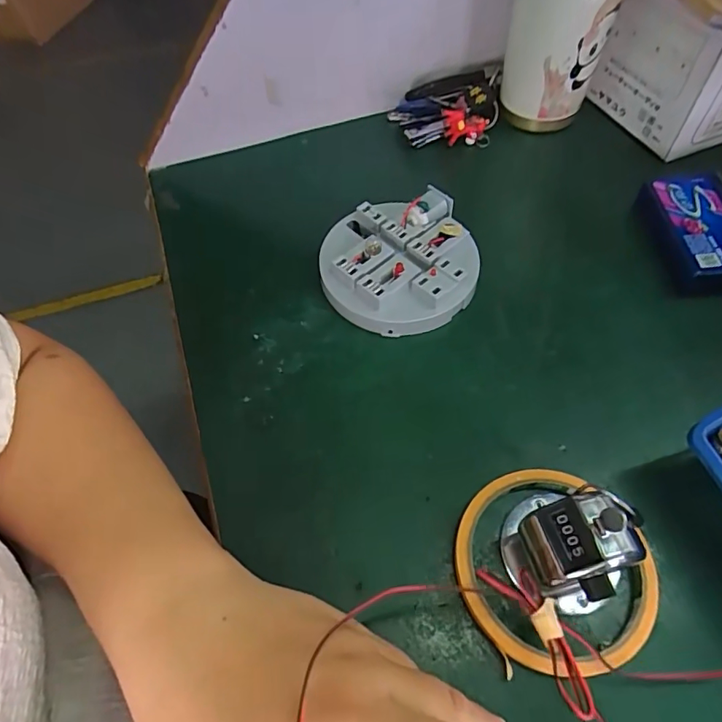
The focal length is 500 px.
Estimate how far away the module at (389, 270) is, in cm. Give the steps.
Edge pixels: (318, 264), (480, 264)
Physical span ≈ 10.6 cm
Apparent span = 480 - 318 = 162 px
Distance = focal length × physical span / apparent span = 500 × 10.6 / 162 = 32.7 cm
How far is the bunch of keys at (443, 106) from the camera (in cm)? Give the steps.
Edge pixels: (386, 114), (498, 113)
Physical span ≈ 9.3 cm
Apparent span = √((498 - 386)² + (114 - 113)²) = 112 px
Distance = focal length × physical span / apparent span = 500 × 9.3 / 112 = 41.5 cm
